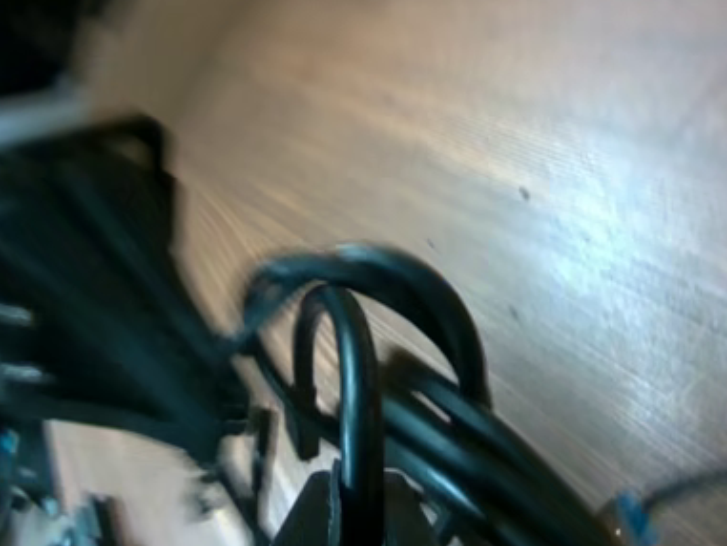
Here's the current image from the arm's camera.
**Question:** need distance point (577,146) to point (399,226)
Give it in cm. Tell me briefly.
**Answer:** Roughly 11.8 centimeters.

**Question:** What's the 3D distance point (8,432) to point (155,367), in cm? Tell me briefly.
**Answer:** Somewhere around 227.6 centimeters.

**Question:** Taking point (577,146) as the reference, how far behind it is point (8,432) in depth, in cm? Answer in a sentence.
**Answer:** Point (8,432) sits 171.9 centimeters further back.

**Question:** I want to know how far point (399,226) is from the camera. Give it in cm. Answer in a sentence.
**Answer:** The camera is 39.2 centimeters from point (399,226).

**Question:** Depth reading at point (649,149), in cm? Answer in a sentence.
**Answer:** It's about 29.5 centimeters away.

